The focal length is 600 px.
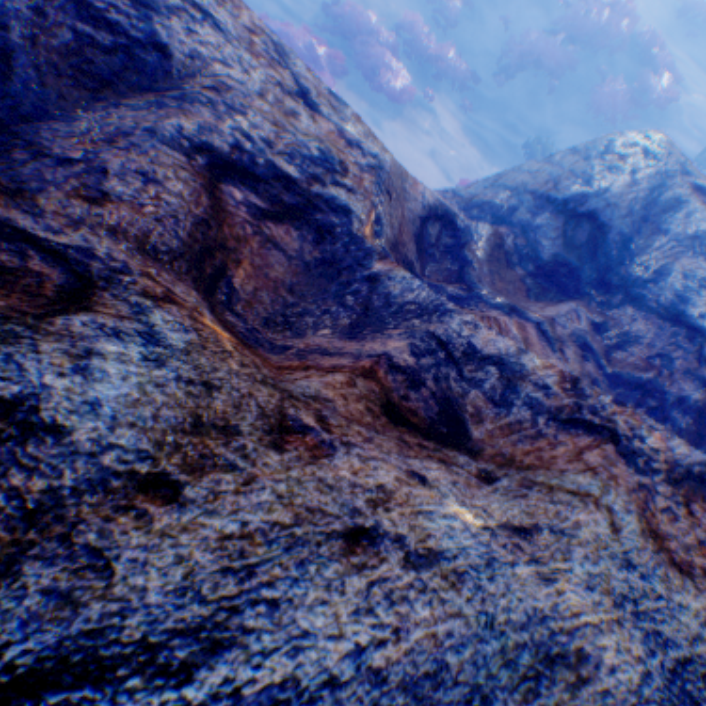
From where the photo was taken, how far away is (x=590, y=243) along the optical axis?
5.92 meters

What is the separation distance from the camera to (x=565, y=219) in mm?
5858

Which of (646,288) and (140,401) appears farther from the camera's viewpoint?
(646,288)

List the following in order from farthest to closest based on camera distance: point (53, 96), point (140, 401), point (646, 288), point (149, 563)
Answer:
point (646, 288) → point (53, 96) → point (140, 401) → point (149, 563)

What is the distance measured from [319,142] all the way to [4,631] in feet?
9.05

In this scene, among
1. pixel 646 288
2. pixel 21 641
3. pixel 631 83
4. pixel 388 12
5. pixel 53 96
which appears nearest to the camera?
pixel 21 641

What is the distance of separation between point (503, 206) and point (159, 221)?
4.32 m

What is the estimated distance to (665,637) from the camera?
5.68 feet

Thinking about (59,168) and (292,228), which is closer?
(59,168)

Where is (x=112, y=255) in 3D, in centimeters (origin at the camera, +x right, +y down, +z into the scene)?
(-78, -33, 212)

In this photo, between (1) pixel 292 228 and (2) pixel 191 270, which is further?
(1) pixel 292 228

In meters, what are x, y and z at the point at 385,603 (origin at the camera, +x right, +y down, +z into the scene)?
(0.09, 0.62, 1.51)

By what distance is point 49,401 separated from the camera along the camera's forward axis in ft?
5.10

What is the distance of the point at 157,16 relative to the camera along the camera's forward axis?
9.90 ft

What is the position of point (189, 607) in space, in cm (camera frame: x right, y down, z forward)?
(-34, 55, 138)

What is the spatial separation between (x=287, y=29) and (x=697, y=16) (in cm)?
1578

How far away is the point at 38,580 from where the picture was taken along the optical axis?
1.36 m

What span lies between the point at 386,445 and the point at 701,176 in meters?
7.17

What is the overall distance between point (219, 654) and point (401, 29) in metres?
16.6

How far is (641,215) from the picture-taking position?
618 cm

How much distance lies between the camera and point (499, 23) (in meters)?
17.2

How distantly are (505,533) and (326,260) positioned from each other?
1786 mm

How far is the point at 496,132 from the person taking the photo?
16.2 meters
